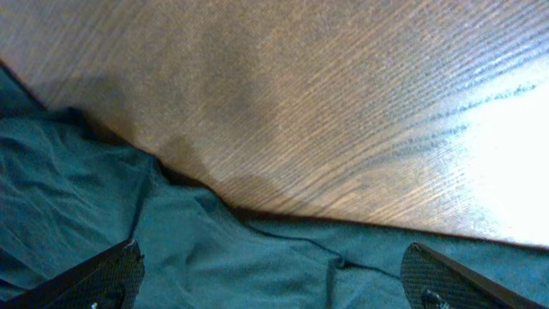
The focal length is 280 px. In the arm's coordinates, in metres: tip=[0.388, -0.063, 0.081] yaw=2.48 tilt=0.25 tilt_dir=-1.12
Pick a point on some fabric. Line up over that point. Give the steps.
Fabric: pixel (88, 196)
Going straight down, the gripper lands at: (304, 164)
Error right in the picture: about -0.171 m
Error up in the picture: about -0.041 m
Picture right, in the arm's axes = (cos(yaw), sin(yaw)) = (cos(2.48), sin(2.48)) = (-0.789, 0.614)
Picture up, in the arm's axes = (-sin(yaw), cos(yaw)) = (-0.614, -0.789)
Move = error right * picture right + error up * picture up = -0.171 * (-0.789, 0.614) + (-0.041) * (-0.614, -0.789) = (0.160, -0.073) m
Goal = tip + move = (0.388, -0.063) + (0.160, -0.073) = (0.548, -0.136) m
Length of the move = sqrt(0.160^2 + (-0.073)^2) = 0.176 m
Already lined up (within 0.02 m)? 0.176 >= 0.02, so no
